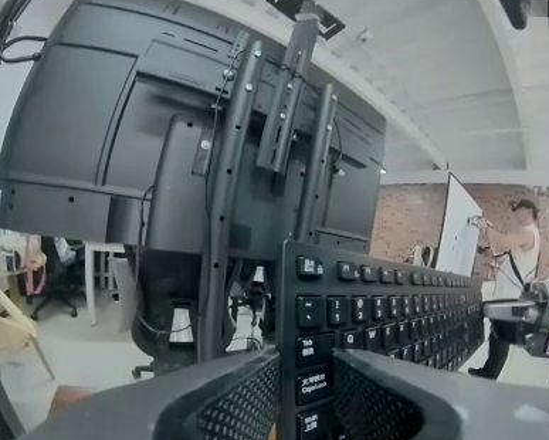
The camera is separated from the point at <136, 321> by 85.2 cm.
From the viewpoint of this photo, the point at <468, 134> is 207.9 cm away.
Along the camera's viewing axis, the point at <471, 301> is 21.6 cm out.
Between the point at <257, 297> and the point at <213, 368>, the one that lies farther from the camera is the point at <257, 297>.
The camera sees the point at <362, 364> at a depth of 8.1 cm.
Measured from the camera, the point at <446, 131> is 225.9 cm away.
